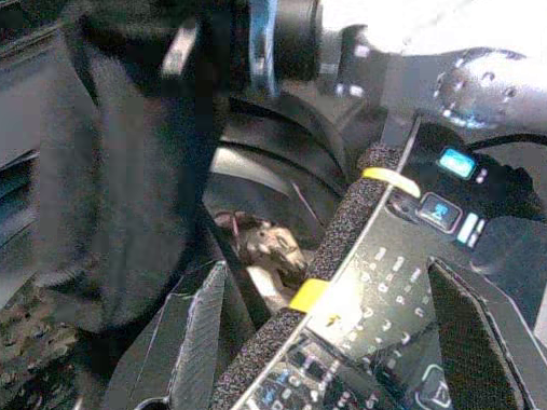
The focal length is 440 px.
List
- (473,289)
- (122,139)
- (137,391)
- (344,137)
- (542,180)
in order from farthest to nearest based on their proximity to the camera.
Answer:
(344,137) → (542,180) → (122,139) → (473,289) → (137,391)

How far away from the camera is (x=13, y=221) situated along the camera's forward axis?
15.34 inches

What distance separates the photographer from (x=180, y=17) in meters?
0.177

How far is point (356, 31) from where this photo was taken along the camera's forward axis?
0.606 ft

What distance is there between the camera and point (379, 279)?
0.202m

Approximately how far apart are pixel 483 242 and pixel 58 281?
228mm

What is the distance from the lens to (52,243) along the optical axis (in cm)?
23.0

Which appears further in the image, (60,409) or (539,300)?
(60,409)

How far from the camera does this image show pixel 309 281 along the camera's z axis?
210mm

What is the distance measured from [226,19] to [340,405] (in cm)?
16.9

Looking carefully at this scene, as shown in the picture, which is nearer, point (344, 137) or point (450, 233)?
point (450, 233)

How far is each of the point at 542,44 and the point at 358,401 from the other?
0.162 meters

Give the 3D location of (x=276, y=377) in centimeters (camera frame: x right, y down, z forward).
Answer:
(0.1, 7.3, 18.3)

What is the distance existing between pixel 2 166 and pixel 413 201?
30.1cm

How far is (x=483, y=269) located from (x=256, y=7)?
0.157 metres

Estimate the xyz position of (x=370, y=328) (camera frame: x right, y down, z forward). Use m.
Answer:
(0.043, 0.056, 0.194)

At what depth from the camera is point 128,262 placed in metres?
0.231

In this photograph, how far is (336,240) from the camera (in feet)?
0.704

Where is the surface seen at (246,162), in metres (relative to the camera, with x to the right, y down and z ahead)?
(-0.029, -0.045, 0.456)

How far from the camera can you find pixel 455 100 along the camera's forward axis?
191 mm

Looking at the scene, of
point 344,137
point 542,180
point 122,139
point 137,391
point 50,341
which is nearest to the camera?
point 137,391

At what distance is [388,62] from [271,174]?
0.269 metres

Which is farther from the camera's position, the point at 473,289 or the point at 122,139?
the point at 122,139
